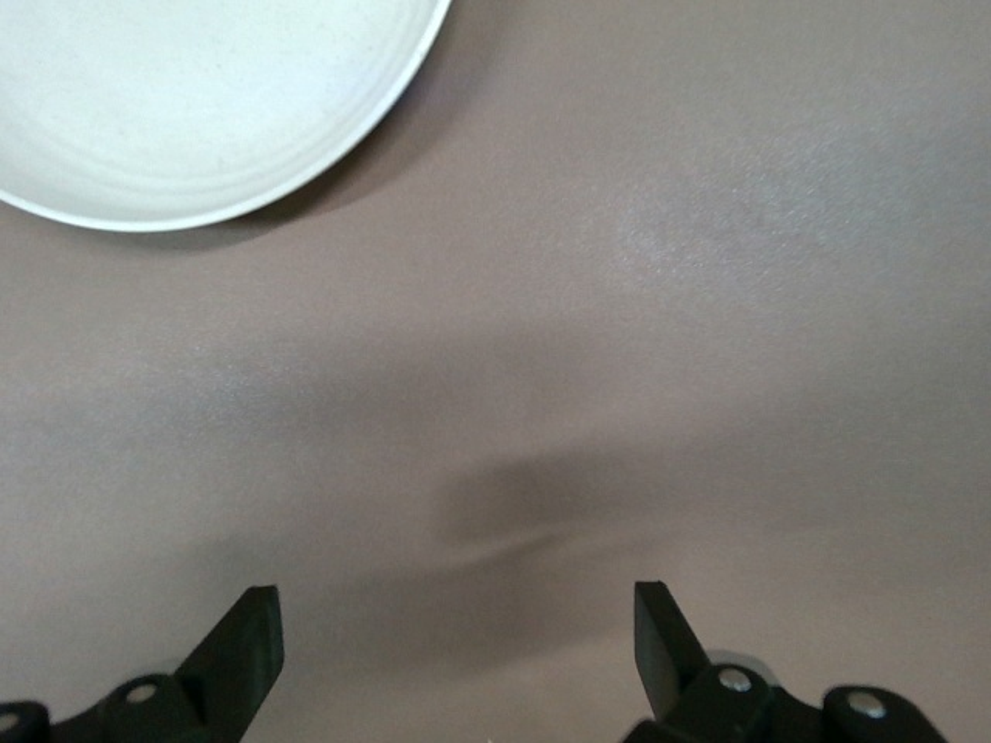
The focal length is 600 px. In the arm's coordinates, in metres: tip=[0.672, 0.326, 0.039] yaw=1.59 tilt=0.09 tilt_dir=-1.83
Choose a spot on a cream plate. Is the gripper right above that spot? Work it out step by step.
Cream plate: pixel (202, 110)
Going straight down, the gripper lands at: (476, 537)
Error right in the picture ~ -0.085 m
Error up in the picture ~ 0.142 m
Picture right, in the arm's axes = (cos(yaw), sin(yaw)) = (cos(1.59), sin(1.59)) = (-0.019, 1.000)
Picture up, in the arm's axes = (-sin(yaw), cos(yaw)) = (-1.000, -0.019)
Move = error right * picture right + error up * picture up = -0.085 * (-0.019, 1.000) + 0.142 * (-1.000, -0.019) = (-0.140, -0.088) m
Target = tip + move = (0.672, 0.326) + (-0.140, -0.088) = (0.532, 0.238) m
Distance to move = sqrt((-0.140)**2 + (-0.088)**2) = 0.165 m
Lined up (within 0.02 m)? 0.165 >= 0.02, so no
